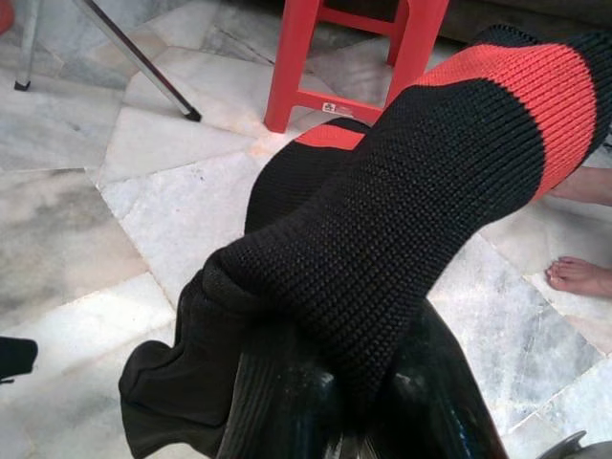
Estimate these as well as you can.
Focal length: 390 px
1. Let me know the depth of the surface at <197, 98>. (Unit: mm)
935 mm
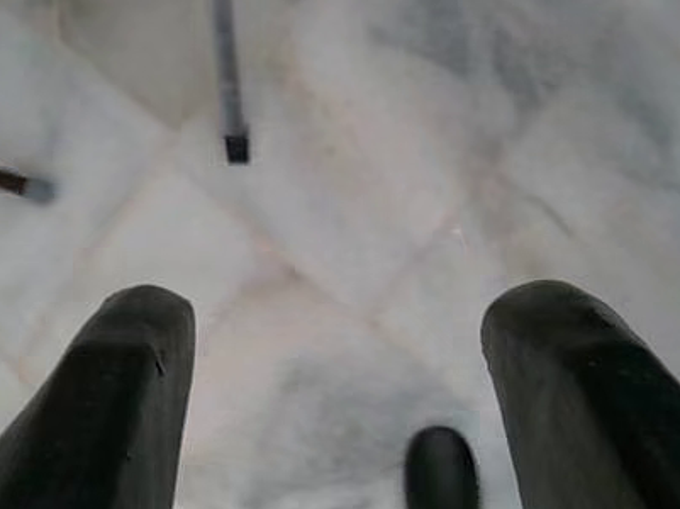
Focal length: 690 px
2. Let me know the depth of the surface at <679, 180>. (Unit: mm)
698 mm
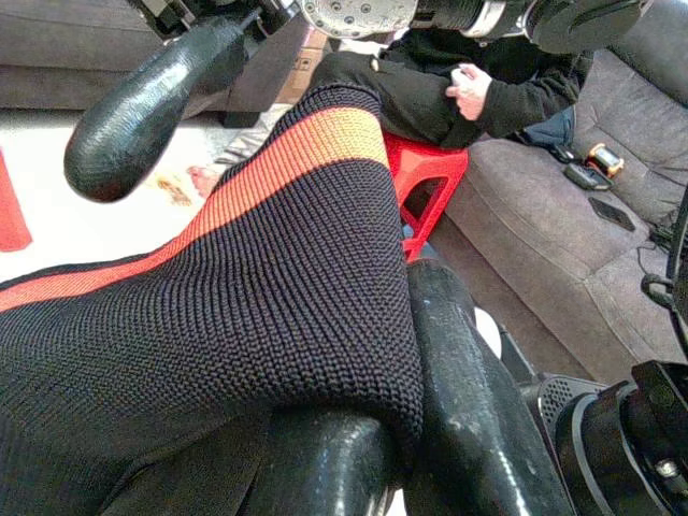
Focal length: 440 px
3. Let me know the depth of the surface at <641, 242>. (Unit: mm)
1177 mm
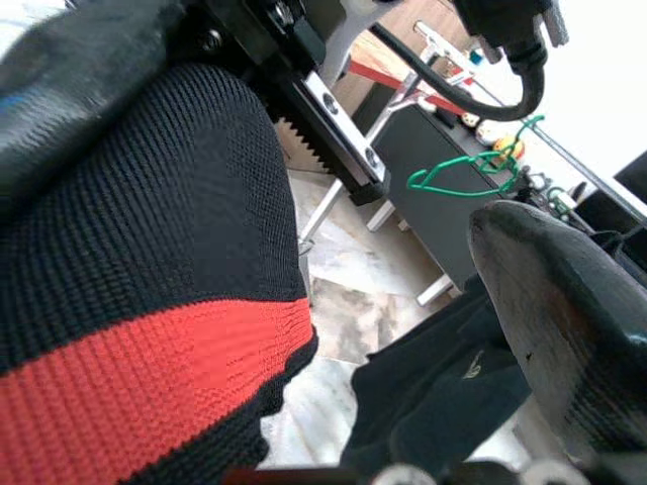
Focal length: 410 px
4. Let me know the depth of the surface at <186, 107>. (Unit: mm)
75 mm
